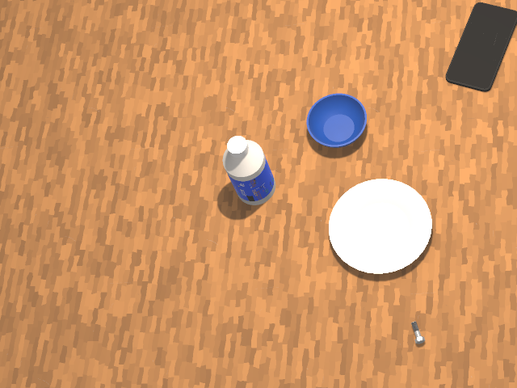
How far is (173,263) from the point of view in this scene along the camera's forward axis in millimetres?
1821

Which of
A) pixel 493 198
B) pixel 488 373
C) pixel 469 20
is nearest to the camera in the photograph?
pixel 488 373

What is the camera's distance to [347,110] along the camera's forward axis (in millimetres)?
1868

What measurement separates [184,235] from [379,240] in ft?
1.016

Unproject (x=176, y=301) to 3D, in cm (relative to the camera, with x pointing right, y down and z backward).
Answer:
(-12.7, 16.7, -179.3)

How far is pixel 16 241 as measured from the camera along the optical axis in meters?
1.893

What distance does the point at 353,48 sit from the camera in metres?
1.926

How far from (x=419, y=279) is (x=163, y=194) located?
17.28 inches

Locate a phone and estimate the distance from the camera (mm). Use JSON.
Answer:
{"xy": [481, 47], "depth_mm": 1871}

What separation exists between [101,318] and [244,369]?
0.247 m

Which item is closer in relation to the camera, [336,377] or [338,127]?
[336,377]

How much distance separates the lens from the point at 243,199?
1.830 meters

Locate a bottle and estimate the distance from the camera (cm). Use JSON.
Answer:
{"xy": [249, 170], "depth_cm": 174.2}

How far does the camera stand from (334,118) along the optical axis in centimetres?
187.2

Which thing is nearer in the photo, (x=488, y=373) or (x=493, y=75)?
(x=488, y=373)

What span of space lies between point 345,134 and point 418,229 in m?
0.207

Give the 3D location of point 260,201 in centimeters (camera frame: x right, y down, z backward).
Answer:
(0.3, 1.2, -182.9)

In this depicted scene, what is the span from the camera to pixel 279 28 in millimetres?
1971

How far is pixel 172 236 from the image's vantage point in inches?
72.53
